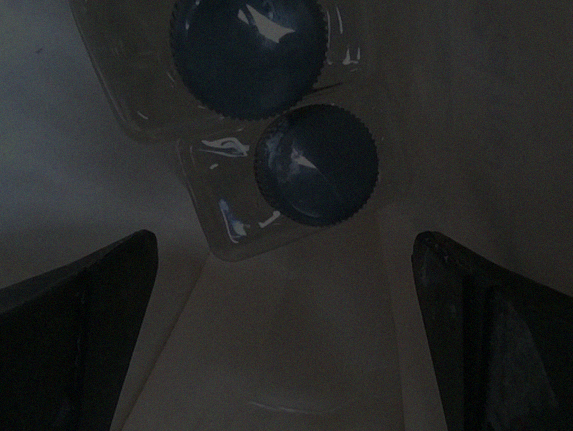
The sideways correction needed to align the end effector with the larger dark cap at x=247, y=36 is 0.6 cm left.
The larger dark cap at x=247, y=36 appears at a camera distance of 9.9 cm.
